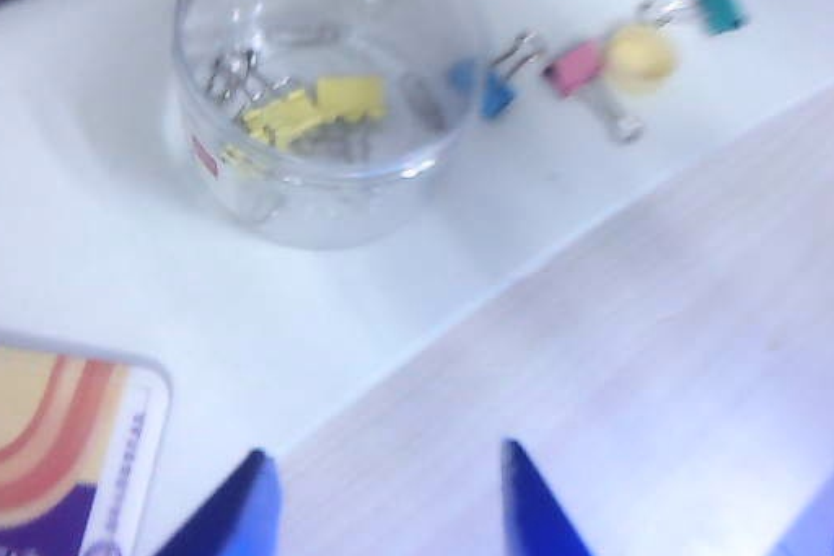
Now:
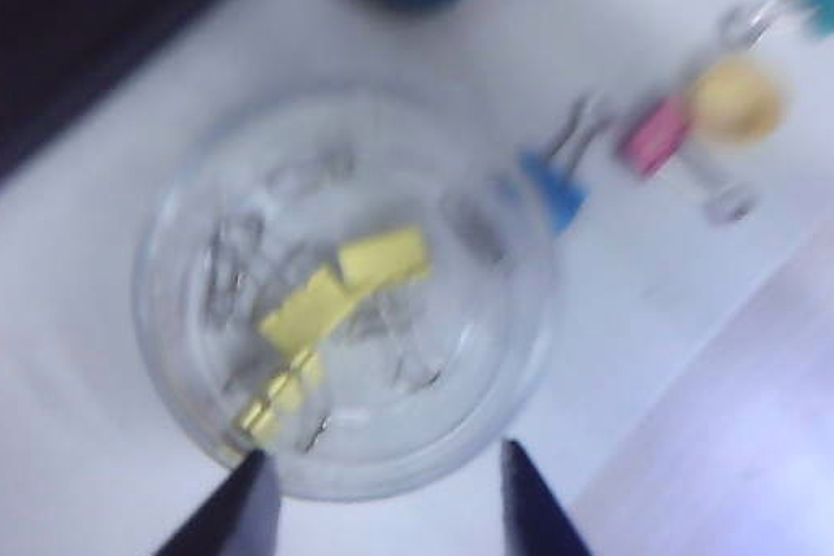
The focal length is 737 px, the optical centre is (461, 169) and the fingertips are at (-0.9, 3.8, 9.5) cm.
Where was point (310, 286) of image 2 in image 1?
[289, 98]
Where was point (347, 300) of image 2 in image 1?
[317, 114]
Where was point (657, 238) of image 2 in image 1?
[565, 141]
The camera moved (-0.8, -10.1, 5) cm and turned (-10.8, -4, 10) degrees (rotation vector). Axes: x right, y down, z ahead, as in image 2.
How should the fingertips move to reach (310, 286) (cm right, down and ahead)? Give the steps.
Same point in image 1: (289, 98)
Lens distortion: small
With the camera's turn undone = (289, 98) rotated by (10.8, 4, -10) degrees = (316, -16)
Shift in y = -16 − 286 = -302 px
Pixels from centre = -16 − 169 = -185 px
Depth = (focal length × move down − pixels from centre × move ahead) / shift = (737 × (-10.1) − (-185) × 5) / (-302) = (-7443.7 − (-925)) / (-302) = -6518.7 / (-302) = 21.6 cm
Right of the camera = (x − centre x) × depth / focal length = (310 − 461) × 21.6 / 737 = -4.4 cm
Down from the camera = (y − centre y) × depth / focal length = (286 − 169) × 21.6 / 737 = 3.4 cm
Offset = (right, down, depth) − fingertips = (-4.4, 3.4, 21.6) − (-0.9, 3.8, 9.5) = (-3.5, -0.4, 12.1) cm
Is that point where the fingertips would close? no
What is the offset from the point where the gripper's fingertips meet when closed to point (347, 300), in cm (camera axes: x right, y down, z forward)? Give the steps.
Same point in image 1: (317, 114)
Lens distortion: small
With the camera's turn undone = (317, 114) rotated by (10.8, 4, -10) degrees = (347, -5)
Shift in y = -5 − 300 = -305 px
Pixels from centre = -5 − 169 = -174 px
Depth = (focal length × move down − pixels from centre × move ahead) / shift = (737 × (-10.1) − (-174) × 5) / (-305) = (-7443.7 − (-870)) / (-305) = -6573.7 / (-305) = 21.6 cm
Right of the camera = (x − centre x) × depth / focal length = (347 − 461) × 21.6 / 737 = -3.3 cm
Down from the camera = (y − centre y) × depth / focal length = (300 − 169) × 21.6 / 737 = 3.8 cm
Offset = (right, down, depth) − fingertips = (-3.3, 3.8, 21.6) − (-0.9, 3.8, 9.5) = (-2.4, 0.0, 12.1) cm
Is that point where the fingertips would close? no
